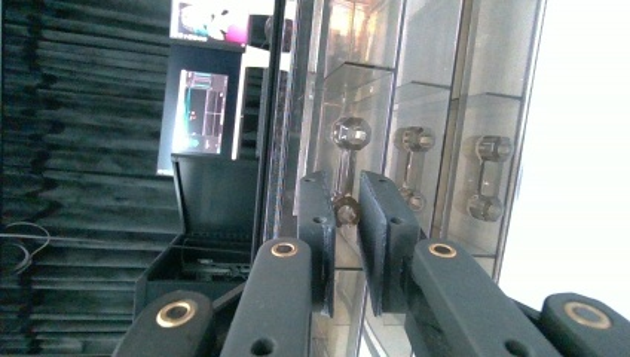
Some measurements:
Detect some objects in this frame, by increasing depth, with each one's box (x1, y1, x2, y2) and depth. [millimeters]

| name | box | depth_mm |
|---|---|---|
| computer monitor | [169, 0, 250, 52] | 1285 |
| computer monitor | [158, 45, 242, 176] | 1391 |
| black plastic box | [134, 155, 259, 317] | 1517 |

